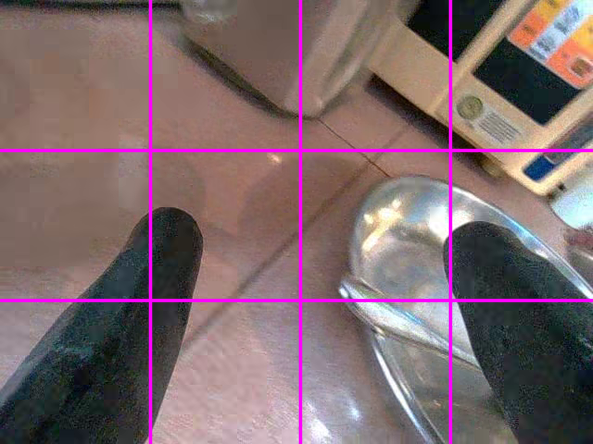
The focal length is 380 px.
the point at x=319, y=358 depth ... 14.9 cm.
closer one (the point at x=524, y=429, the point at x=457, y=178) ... The point at x=524, y=429.
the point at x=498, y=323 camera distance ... 7.6 cm.
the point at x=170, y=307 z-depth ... 7.5 cm.
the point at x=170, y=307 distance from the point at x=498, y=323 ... 6.7 cm.
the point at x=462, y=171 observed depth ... 32.8 cm.
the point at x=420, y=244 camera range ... 21.8 cm.
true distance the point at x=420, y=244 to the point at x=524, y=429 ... 15.5 cm.
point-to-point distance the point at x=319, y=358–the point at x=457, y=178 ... 22.7 cm.
